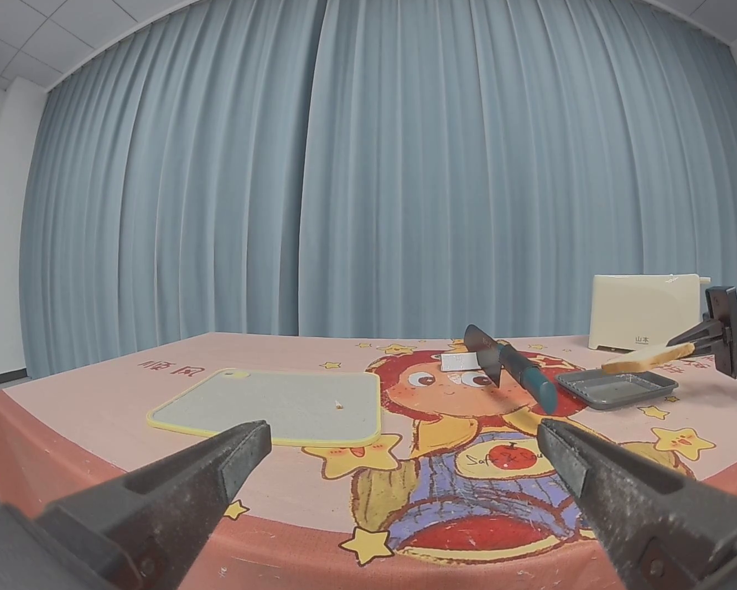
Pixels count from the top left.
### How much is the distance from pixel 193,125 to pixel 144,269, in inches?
I'd say 30.7 in.

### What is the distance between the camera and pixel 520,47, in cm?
Maybe 101.0 cm.

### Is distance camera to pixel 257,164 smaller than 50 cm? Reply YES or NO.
NO

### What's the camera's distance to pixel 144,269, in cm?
Its depth is about 130.6 cm.

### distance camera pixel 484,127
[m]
Roughly 1.067 m from the viewpoint.

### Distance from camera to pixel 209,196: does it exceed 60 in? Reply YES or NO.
NO

